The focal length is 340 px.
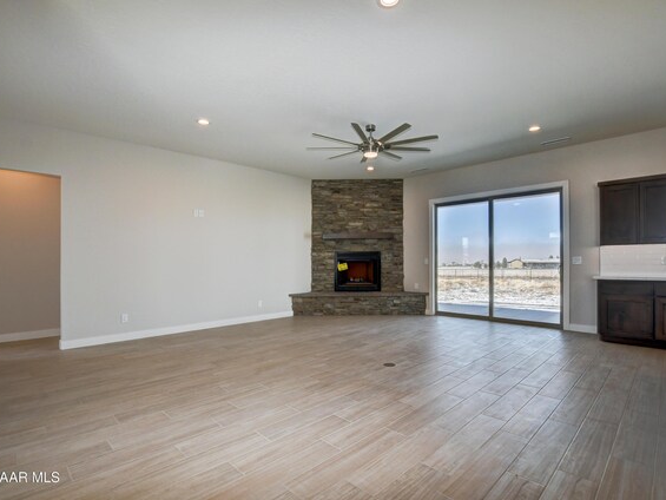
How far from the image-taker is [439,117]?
4.33 m

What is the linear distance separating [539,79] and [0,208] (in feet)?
24.5

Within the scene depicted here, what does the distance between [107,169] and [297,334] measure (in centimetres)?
384

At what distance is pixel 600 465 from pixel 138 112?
17.5 ft

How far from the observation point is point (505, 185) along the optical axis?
6.39m

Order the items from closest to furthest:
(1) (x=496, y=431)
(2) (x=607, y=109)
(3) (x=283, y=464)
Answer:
(3) (x=283, y=464) → (1) (x=496, y=431) → (2) (x=607, y=109)

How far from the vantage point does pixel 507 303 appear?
646 centimetres

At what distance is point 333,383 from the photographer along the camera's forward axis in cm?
328

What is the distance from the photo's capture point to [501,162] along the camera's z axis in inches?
253

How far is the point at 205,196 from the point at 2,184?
298cm

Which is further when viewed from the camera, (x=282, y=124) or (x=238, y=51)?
(x=282, y=124)

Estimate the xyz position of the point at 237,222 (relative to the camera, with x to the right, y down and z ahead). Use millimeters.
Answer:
(-1858, -537, 6483)

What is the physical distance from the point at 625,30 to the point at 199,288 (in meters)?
6.13

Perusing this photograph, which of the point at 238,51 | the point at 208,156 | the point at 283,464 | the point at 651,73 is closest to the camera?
the point at 283,464

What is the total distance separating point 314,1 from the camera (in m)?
2.34

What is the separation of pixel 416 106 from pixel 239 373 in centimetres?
362

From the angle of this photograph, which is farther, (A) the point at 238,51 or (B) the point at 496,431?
(A) the point at 238,51

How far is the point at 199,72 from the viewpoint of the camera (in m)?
3.20

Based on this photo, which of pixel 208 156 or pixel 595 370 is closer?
pixel 595 370

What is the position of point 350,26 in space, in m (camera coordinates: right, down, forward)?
(0.13, -1.71, 2.59)

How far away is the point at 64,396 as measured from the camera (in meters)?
2.94

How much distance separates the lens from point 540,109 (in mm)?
4139

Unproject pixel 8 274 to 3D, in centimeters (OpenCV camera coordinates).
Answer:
(-509, 38, 512)
